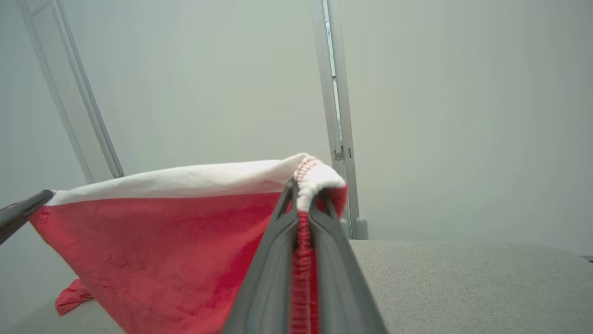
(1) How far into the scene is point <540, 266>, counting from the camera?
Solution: Around 33.6 centimetres.
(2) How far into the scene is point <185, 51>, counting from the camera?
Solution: Around 76.5 centimetres.
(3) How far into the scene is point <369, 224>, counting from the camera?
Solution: Around 76.9 centimetres.
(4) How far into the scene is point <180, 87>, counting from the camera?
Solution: Around 80.5 centimetres.
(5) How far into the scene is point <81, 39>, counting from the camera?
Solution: Around 85.3 centimetres.
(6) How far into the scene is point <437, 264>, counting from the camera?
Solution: Around 37.9 centimetres.
